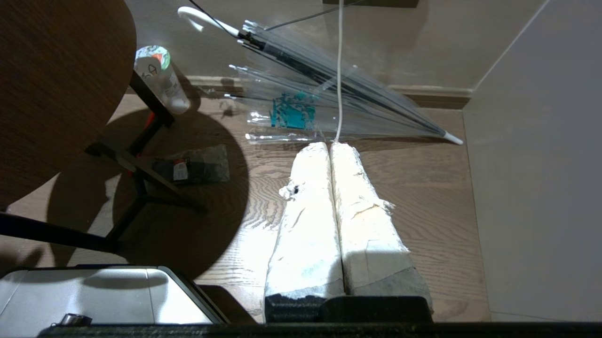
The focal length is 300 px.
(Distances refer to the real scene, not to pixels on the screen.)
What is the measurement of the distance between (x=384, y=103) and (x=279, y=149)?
295 mm

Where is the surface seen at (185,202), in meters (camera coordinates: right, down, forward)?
(-0.257, 0.069, 0.668)

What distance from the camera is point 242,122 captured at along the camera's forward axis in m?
0.845

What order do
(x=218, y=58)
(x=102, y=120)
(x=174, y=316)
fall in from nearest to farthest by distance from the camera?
1. (x=102, y=120)
2. (x=174, y=316)
3. (x=218, y=58)

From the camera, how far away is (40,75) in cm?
26.2

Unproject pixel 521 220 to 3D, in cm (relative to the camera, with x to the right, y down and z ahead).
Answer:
(42.7, 9.6, 58.6)

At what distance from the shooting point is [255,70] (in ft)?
2.161

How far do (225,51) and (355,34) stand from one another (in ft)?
0.985

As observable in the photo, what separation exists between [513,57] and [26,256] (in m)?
1.203

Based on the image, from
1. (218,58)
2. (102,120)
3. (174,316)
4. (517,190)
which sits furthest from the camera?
(218,58)

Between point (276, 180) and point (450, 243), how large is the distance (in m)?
0.458

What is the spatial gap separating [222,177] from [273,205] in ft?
0.506

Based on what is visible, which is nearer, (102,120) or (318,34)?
(102,120)

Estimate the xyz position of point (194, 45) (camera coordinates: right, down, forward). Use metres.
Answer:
(-0.249, -0.291, 0.699)

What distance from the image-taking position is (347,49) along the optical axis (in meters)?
0.682

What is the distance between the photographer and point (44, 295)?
1.500 feet

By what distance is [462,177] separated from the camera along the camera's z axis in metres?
0.789

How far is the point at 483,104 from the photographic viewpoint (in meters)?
0.743

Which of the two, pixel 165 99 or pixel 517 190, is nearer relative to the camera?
pixel 517 190

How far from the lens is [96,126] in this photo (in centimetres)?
33.4

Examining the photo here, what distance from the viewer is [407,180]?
0.789 meters

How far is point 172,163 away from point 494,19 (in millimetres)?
792

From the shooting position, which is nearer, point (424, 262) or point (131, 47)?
point (131, 47)
